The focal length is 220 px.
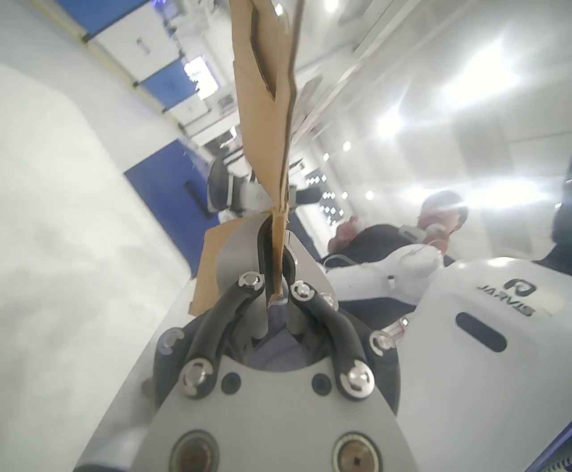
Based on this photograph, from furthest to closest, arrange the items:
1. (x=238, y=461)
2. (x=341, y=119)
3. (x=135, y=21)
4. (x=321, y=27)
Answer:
(x=341, y=119), (x=321, y=27), (x=135, y=21), (x=238, y=461)

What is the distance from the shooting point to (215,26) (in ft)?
15.562

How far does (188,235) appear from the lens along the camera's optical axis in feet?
2.285

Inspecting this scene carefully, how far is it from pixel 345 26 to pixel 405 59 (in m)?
1.591

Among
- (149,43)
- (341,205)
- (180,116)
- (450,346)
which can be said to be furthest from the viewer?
(341,205)

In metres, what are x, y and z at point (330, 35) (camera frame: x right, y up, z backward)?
(1.159, 4.383, -4.442)

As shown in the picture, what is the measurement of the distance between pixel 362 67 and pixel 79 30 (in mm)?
5185

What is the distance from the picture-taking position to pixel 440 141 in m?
3.951

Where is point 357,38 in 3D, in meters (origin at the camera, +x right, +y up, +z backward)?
(1.735, 4.295, -4.390)

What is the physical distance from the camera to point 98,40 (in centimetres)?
271.7

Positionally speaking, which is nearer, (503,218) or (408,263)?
(408,263)

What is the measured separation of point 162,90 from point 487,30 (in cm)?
565.3

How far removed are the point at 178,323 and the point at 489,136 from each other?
488.0cm

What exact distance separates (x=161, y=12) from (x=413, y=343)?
4.725 metres

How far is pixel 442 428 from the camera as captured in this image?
24.4 cm

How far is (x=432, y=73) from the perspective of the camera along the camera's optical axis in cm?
348.5

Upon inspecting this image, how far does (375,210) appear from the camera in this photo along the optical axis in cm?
636.4

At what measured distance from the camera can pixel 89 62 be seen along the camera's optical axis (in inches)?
98.98

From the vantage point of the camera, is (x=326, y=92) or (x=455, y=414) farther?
(x=326, y=92)

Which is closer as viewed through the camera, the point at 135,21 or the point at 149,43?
the point at 135,21

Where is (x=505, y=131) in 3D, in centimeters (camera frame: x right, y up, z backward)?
(346.9, 158.6, -294.2)

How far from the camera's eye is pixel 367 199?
651.8cm

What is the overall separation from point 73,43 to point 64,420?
4102mm
